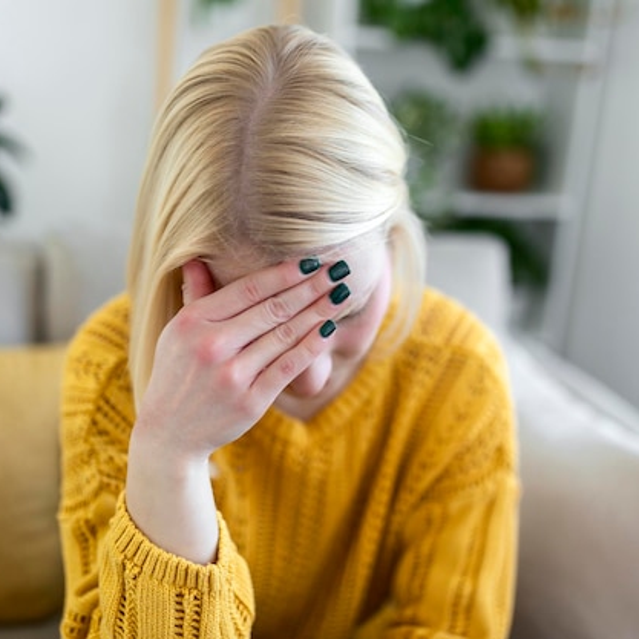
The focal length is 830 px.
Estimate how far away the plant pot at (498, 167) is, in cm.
223.2
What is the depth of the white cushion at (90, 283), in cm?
138.5
